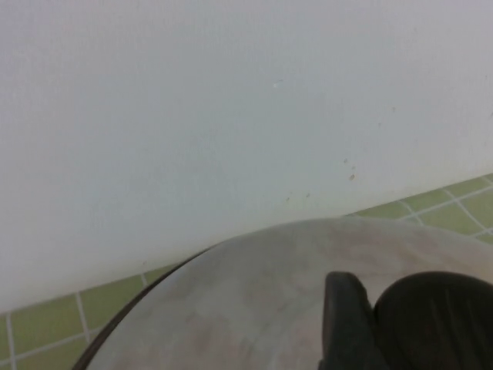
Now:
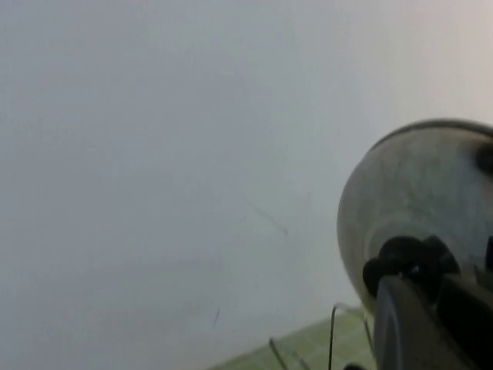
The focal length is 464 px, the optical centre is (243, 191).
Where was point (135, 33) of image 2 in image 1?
out of view
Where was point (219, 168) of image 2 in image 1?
out of view
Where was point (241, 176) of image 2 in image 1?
out of view
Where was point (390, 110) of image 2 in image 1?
out of view
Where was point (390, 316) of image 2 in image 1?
on the gripper
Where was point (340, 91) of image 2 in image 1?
out of view
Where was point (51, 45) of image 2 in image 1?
out of view
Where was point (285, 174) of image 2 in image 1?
out of view
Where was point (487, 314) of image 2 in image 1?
on the gripper
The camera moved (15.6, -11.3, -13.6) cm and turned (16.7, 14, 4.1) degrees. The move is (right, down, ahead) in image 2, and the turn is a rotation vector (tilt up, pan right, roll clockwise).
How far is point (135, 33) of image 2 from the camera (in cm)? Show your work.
Same point in image 1: out of view, so can't triangulate
Depth ≈ 47.7 cm
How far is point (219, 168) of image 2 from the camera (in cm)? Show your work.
Same point in image 1: out of view, so can't triangulate
Depth ≈ 57.4 cm
